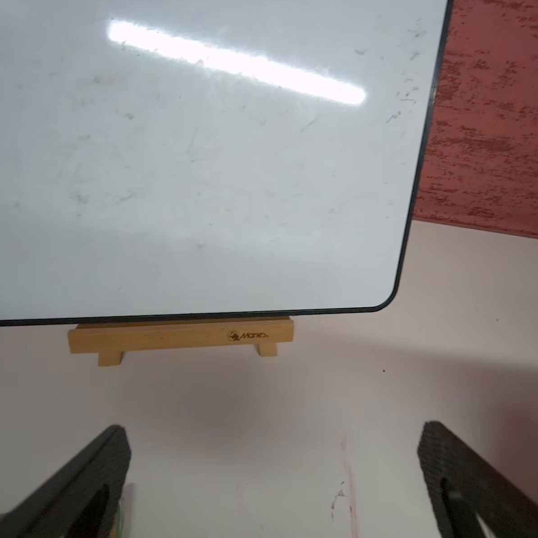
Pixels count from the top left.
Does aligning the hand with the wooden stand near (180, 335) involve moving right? no
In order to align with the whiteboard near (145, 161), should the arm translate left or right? Left.
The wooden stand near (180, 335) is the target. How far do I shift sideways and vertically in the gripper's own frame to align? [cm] Move the gripper 8.3cm left and 8.3cm down.
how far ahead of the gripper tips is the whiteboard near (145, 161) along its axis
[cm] About 18.0cm along the axis.
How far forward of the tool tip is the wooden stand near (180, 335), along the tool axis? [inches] 5.9in ahead.
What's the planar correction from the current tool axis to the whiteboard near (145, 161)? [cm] You'd move 10.0cm left and 5.0cm up.
